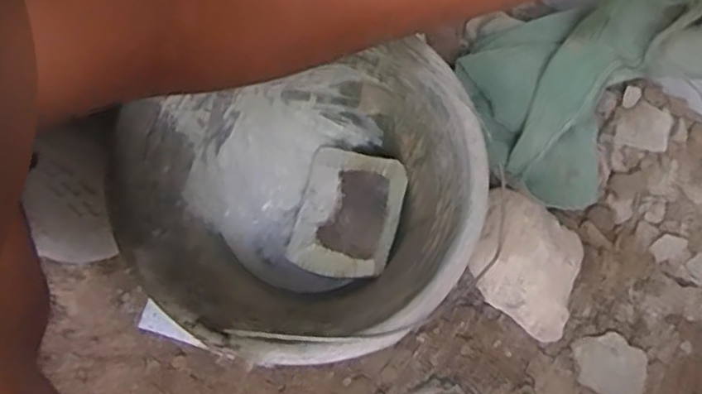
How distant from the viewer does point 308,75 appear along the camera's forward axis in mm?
534

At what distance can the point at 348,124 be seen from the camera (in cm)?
59.9

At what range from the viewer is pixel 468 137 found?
1.490 feet

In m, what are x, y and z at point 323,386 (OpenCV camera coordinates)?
(-0.024, 0.164, 0.569)

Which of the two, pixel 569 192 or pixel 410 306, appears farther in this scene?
pixel 569 192

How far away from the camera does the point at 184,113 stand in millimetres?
504

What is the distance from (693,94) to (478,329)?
0.282 meters

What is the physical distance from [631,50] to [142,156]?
0.375 metres

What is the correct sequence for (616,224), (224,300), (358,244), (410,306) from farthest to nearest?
(616,224)
(358,244)
(224,300)
(410,306)

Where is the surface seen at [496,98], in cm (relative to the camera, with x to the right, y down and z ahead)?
(12.4, -8.4, 56.1)

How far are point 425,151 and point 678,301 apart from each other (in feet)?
0.978

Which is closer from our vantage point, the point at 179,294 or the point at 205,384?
the point at 179,294

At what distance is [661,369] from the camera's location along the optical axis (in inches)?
23.61

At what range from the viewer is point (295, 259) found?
0.557m

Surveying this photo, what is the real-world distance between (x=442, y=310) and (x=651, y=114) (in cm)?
25.7

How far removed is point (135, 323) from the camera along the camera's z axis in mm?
587

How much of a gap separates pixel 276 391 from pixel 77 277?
210 mm

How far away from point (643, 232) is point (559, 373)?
0.153 m

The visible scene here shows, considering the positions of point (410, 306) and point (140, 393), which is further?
point (140, 393)

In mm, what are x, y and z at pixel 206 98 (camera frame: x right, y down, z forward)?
(-112, -76, 513)

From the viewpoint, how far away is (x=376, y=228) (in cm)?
54.8

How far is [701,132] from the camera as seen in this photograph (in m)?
0.591

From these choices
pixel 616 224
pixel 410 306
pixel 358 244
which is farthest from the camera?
pixel 616 224
